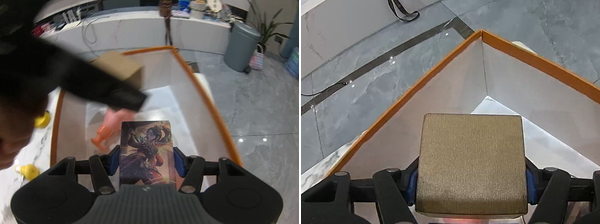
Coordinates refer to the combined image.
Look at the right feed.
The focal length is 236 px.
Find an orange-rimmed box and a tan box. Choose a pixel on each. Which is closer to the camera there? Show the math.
Orange-rimmed box: at (567, 74), depth ≈ 18.6 cm
Tan box: at (471, 161), depth ≈ 11.5 cm
Compare the depths: 11.5 < 18.6
Closer to the camera: tan box
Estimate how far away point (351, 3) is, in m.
0.91
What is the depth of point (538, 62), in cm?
20.0
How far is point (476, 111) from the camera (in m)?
0.30
